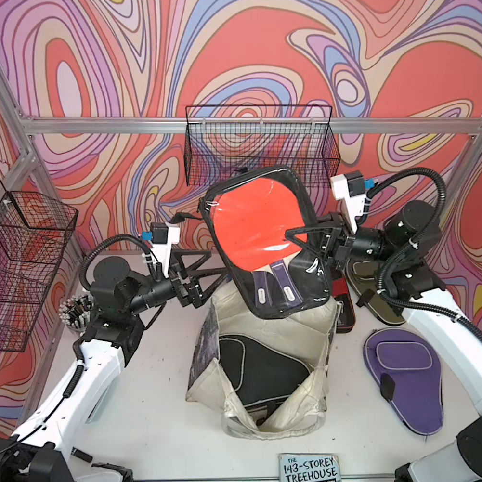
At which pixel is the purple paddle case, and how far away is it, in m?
(406, 370), 0.918 m
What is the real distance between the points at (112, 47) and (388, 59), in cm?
63.3
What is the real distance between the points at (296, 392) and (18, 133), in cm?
91.7
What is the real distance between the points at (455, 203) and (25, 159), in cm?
122.3
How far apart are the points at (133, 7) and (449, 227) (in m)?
1.030
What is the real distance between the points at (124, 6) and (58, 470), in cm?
86.5
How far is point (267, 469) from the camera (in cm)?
79.5
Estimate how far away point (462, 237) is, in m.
1.030
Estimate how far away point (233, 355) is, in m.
0.891
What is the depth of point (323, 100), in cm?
89.5
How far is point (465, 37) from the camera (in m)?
0.791
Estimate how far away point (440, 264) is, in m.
1.140
